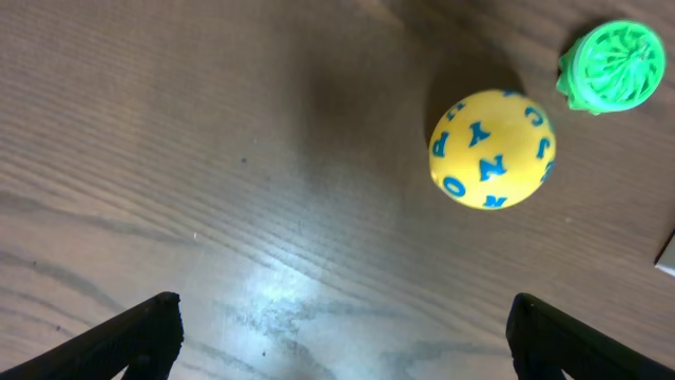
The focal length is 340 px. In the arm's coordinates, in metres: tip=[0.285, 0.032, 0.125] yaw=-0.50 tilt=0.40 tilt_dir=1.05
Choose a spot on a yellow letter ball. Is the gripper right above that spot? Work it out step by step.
Yellow letter ball: at (492, 149)
Going straight down, the gripper lands at: (336, 228)
Gap right in the image ≈ 0.075 m
Gap up in the image ≈ 0.050 m
Image right, in the arm's axes = (cos(yaw), sin(yaw)) = (cos(-0.50), sin(-0.50)) = (0.878, -0.479)
Image up, in the arm's axes = (-sin(yaw), cos(yaw)) = (0.479, 0.878)
Move = gap right * image right + gap up * image up = 0.075 * (0.878, -0.479) + 0.050 * (0.479, 0.878) = (0.090, 0.008) m
Goal = tip + move = (0.285, 0.032) + (0.090, 0.008) = (0.375, 0.040) m
Distance to move = sqrt(0.090^2 + 0.008^2) = 0.090 m
Lined up (within 0.02 m)? 0.090 >= 0.02, so no
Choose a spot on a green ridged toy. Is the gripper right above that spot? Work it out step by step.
Green ridged toy: at (612, 65)
Going straight down, the gripper lands at: (336, 228)
Gap right in the image ≈ 0.161 m
Gap up in the image ≈ 0.103 m
Image right, in the arm's axes = (cos(yaw), sin(yaw)) = (cos(-0.50), sin(-0.50)) = (0.878, -0.479)
Image up, in the arm's axes = (-sin(yaw), cos(yaw)) = (0.479, 0.878)
Move = gap right * image right + gap up * image up = 0.161 * (0.878, -0.479) + 0.103 * (0.479, 0.878) = (0.191, 0.013) m
Goal = tip + move = (0.285, 0.032) + (0.191, 0.013) = (0.476, 0.045) m
Distance to move = sqrt(0.191^2 + 0.013^2) = 0.191 m
Lined up (within 0.02 m)? 0.191 >= 0.02, so no
